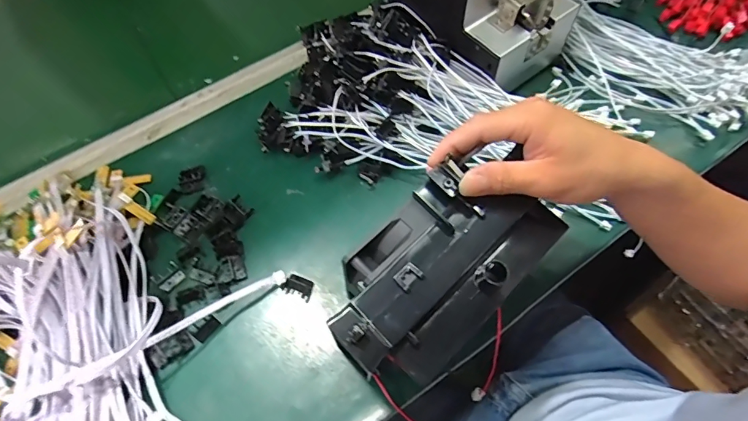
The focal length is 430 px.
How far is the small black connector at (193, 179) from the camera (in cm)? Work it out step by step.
Endpoints: (192, 167), (192, 193)
True size ≈ 2.9 cm
Size in pixels = 193 - 167 = 26 px
Distance = focal length * true size / size in pixels = 430 * 2.9 / 26 = 48.0 cm
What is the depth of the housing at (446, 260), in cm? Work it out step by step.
Endpoints: (530, 197), (368, 377)
True size ≈ 16.0 cm
Size in pixels = sqrt((530 - 368)^2 + (377 - 197)^2) = 242 px
Distance = focal length * true size / size in pixels = 430 * 16.0 / 242 = 28.4 cm
